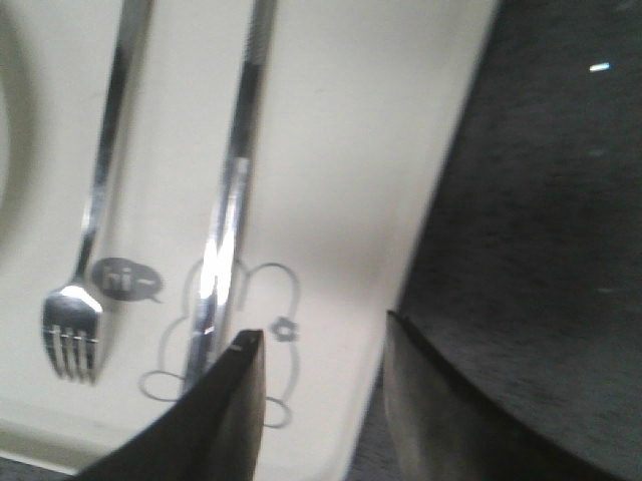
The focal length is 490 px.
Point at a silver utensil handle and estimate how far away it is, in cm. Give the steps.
Pixel: (217, 273)
Endpoints: (219, 194), (246, 198)
Size in the image = sqrt((246 - 219)^2 + (198 - 194)^2) = 27 px
True size ≈ 1.1 cm
Distance from the camera = focal length * true size / size in the image = 490 * 1.1 / 27 = 20.0 cm
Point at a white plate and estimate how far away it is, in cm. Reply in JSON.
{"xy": [368, 75], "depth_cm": 19.2}
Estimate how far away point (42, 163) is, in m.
0.21
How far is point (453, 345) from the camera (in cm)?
20.8
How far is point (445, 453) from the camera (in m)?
0.07
